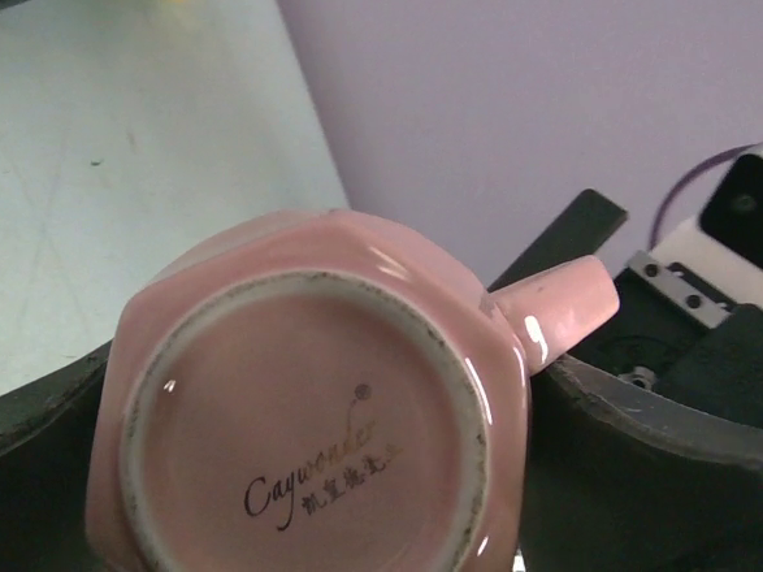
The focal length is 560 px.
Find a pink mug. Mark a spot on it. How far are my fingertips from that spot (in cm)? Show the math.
Where the fingertips would meet: at (328, 329), depth ≈ 14.9 cm
Pink mug: at (310, 436), depth ≈ 7.0 cm
Forward = object depth − fingertip depth = 7.0 − 14.9 = -7.9 cm
Right of the fingertips ≈ -0.2 cm
Down from the fingertips ≈ 0.4 cm
Straight-line distance = √(forward² + right² + down²) = √((-7.9)² + (-0.2)² + 0.4²) = 7.9 cm
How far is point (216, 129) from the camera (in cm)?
58.7
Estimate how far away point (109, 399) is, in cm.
7.4
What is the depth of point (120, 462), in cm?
7.2
